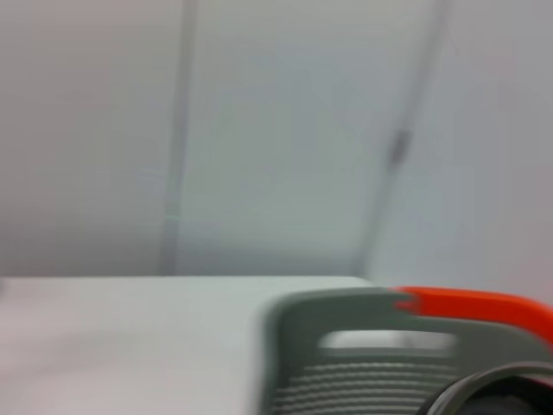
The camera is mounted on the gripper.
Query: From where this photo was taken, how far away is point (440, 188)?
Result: 67.3 cm
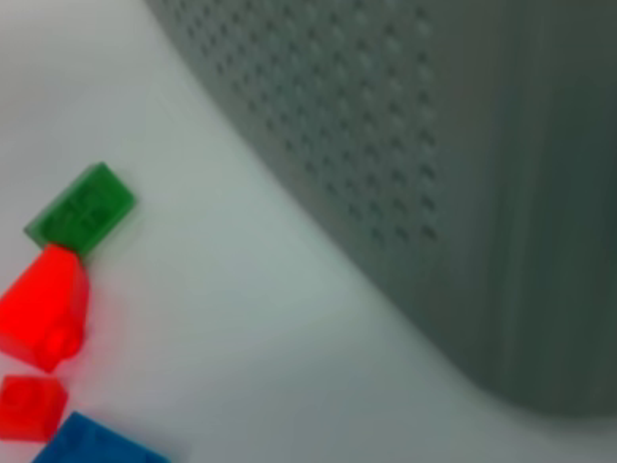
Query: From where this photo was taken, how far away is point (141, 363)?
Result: 27.6 cm
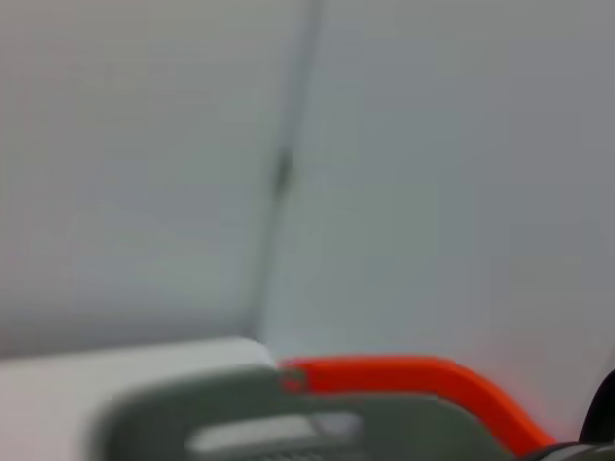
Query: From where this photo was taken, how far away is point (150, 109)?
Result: 64.2 cm
